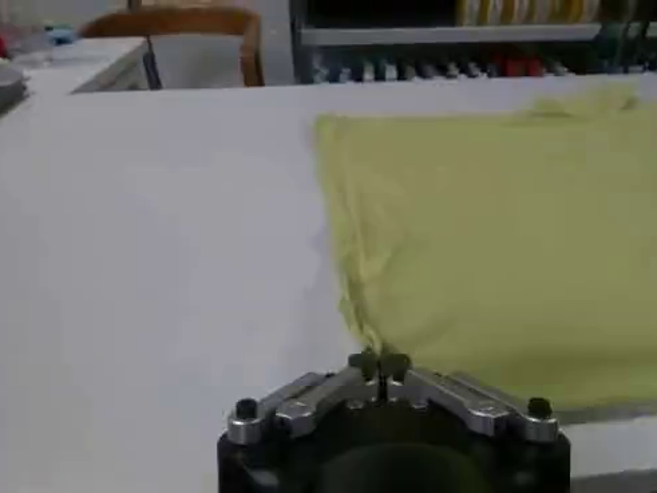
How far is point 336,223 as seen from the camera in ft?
1.18

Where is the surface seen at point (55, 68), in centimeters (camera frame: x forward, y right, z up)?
(78.7, -47.0, 30.6)

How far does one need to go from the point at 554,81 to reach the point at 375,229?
0.48m

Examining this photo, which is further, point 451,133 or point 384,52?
point 384,52

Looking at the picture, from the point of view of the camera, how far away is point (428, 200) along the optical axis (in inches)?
15.21

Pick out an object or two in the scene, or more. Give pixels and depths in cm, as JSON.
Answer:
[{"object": "T-shirt", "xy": [551, 228], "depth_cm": 34.5}]

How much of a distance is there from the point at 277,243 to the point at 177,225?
0.302 ft

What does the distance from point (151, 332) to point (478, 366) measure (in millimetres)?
198

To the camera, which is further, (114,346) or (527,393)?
(114,346)

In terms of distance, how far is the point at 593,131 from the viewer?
0.49 m

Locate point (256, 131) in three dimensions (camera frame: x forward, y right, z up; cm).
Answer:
(52.8, -8.4, 13.5)

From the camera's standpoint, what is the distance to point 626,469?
0.20m

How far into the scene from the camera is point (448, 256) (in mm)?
322

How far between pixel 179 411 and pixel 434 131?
400mm

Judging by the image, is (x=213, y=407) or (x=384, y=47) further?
(x=384, y=47)

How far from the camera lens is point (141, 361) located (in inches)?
10.30

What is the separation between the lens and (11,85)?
678mm

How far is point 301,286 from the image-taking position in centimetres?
30.7
